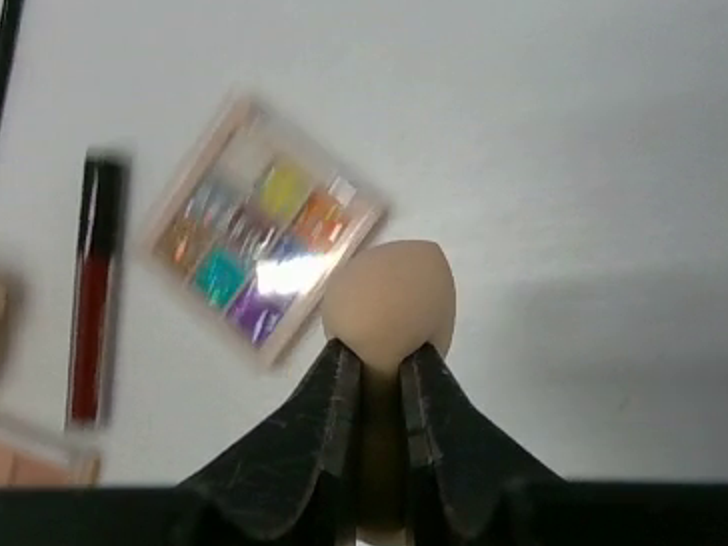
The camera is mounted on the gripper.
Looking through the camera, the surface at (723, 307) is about 234 millimetres away.
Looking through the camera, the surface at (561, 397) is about 250 millimetres away.
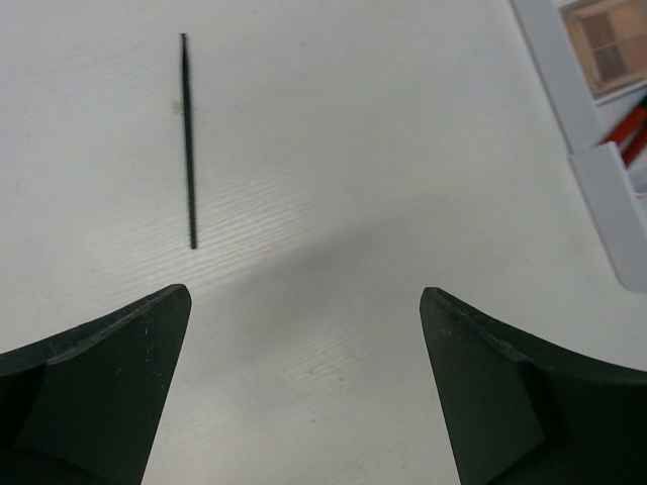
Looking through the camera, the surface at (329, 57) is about 312 millimetres away.
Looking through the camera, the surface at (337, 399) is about 311 millimetres away.
